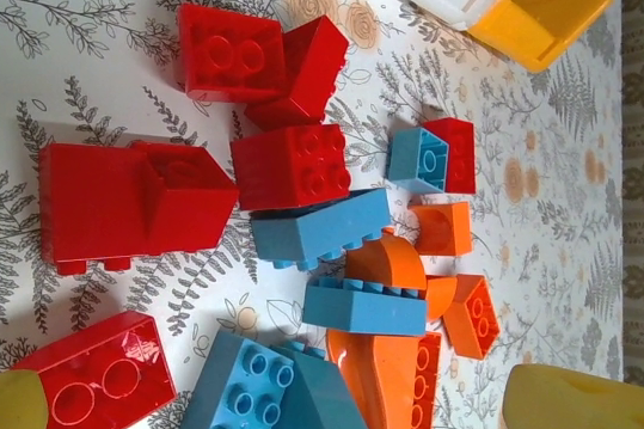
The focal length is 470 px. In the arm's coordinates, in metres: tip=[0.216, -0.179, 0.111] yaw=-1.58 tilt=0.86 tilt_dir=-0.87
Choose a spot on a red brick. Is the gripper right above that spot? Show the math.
Red brick: at (100, 391)
Going straight down, the gripper lands at: (117, 337)
Gap right in the picture: about -0.005 m
Gap up in the picture: about -0.017 m
Picture right, in the arm's axes = (cos(yaw), sin(yaw)) = (cos(-1.58), sin(-1.58)) = (-0.009, -1.000)
Picture up, in the arm's axes = (-sin(yaw), cos(yaw)) = (1.000, -0.009)
Move = gap right * picture right + gap up * picture up = -0.005 * (-0.009, -1.000) + (-0.017) * (1.000, -0.009) = (-0.017, 0.005) m
Target = tip + move = (0.216, -0.179) + (-0.017, 0.005) = (0.199, -0.174) m
Distance to move = sqrt((-0.017)^2 + 0.005^2) = 0.018 m
Lined up (within 0.02 m)? 0.018 < 0.02, so yes
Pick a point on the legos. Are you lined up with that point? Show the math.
Legos: at (298, 241)
Going straight down, the gripper lands at: (117, 337)
Gap right in the picture: about 0.074 m
Gap up in the picture: about 0.032 m
Picture right, in the arm's axes = (cos(yaw), sin(yaw)) = (cos(-1.58), sin(-1.58)) = (-0.009, -1.000)
Picture up, in the arm's axes = (-sin(yaw), cos(yaw)) = (1.000, -0.009)
Move = gap right * picture right + gap up * picture up = 0.074 * (-0.009, -1.000) + 0.032 * (1.000, -0.009) = (0.031, -0.074) m
Target = tip + move = (0.216, -0.179) + (0.031, -0.074) = (0.247, -0.253) m
Distance to move = sqrt(0.031^2 + (-0.074)^2) = 0.080 m
Lined up (within 0.02 m)? 0.080 >= 0.02, so no
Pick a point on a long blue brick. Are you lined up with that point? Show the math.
Long blue brick: at (232, 427)
Going straight down, the gripper lands at: (117, 337)
Gap right in the picture: about 0.048 m
Gap up in the picture: about -0.042 m
Picture right, in the arm's axes = (cos(yaw), sin(yaw)) = (cos(-1.58), sin(-1.58)) = (-0.009, -1.000)
Picture up, in the arm's axes = (-sin(yaw), cos(yaw)) = (1.000, -0.009)
Move = gap right * picture right + gap up * picture up = 0.048 * (-0.009, -1.000) + (-0.042) * (1.000, -0.009) = (-0.042, -0.048) m
Target = tip + move = (0.216, -0.179) + (-0.042, -0.048) = (0.174, -0.227) m
Distance to move = sqrt((-0.042)^2 + (-0.048)^2) = 0.064 m
Lined up (within 0.02 m)? 0.064 >= 0.02, so no
